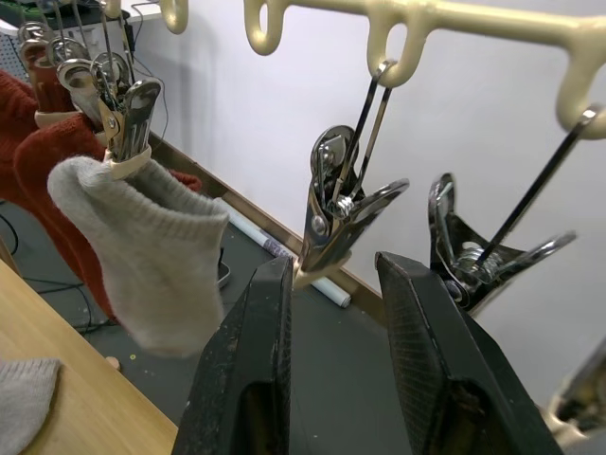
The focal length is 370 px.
Is the spot at pixel (130, 143) more in the foreground than the spot at pixel (267, 326)? Return a boolean. -> False
The spot at pixel (72, 185) is less than 40 centimetres from camera, true? Return a boolean. -> True
The spot at pixel (287, 398) is how far from the camera, in centimeters? Digits only. -> 6.9
Which of the spot at pixel (112, 412) and the spot at pixel (82, 48) is the camera farther from? -> spot at pixel (112, 412)
Roughly how far is the spot at pixel (82, 48) from the spot at pixel (130, 143) in the actual scene, in centimeters? Digits only. -> 7.5
